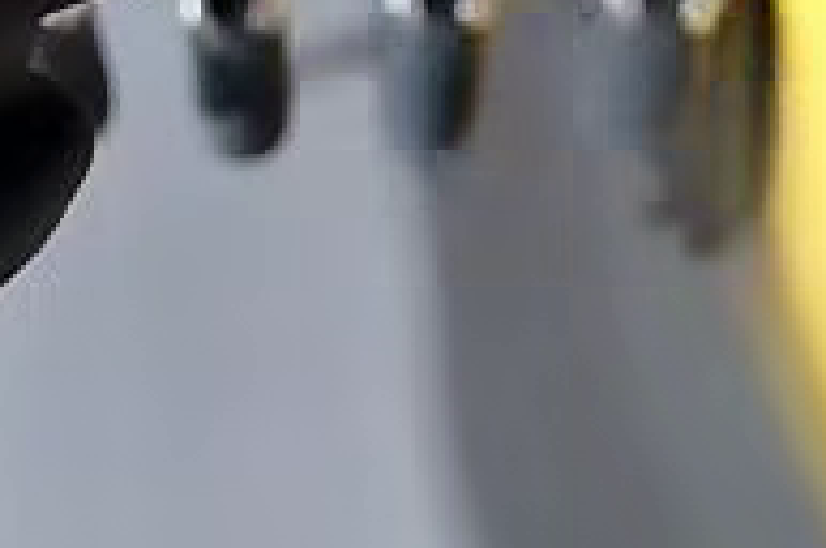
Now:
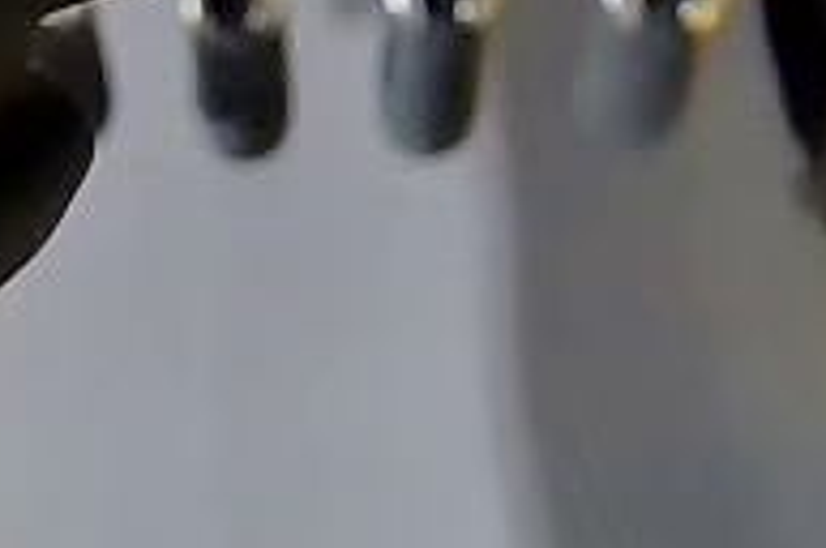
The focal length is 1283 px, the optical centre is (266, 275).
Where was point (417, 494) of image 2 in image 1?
[366, 529]
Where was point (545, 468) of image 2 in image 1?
[480, 497]
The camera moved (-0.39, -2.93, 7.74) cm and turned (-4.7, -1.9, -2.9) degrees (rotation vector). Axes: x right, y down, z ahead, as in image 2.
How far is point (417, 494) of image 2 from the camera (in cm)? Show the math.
Same point in image 1: (366, 529)
Lens distortion: small
Without the rotation = (366, 529) rotated by (4.7, 1.9, 2.9) degrees = (397, 427)
Shift in y = 427 - 494 = -67 px
Pixels from centre = 427 - 275 = 152 px
Depth = (focal length × move down - pixels from centre × move ahead) / shift = (1283 × (-2.93) - 152 × 7.74) / (-67) = (-3759.19 - 1176.48) / (-67) = -4935.67 / (-67) = 73.7 cm
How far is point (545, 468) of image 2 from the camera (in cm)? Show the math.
Same point in image 1: (480, 497)
Lens distortion: small
Without the rotation = (480, 497) rotated by (4.7, 1.9, 2.9) degrees = (513, 402)
Shift in y = 402 - 468 = -66 px
Pixels from centre = 402 - 275 = 127 px
Depth = (focal length × move down - pixels from centre × move ahead) / shift = (1283 × (-2.93) - 127 × 7.74) / (-66) = (-3759.19 - 982.98) / (-66) = -4742.17 / (-66) = 71.9 cm
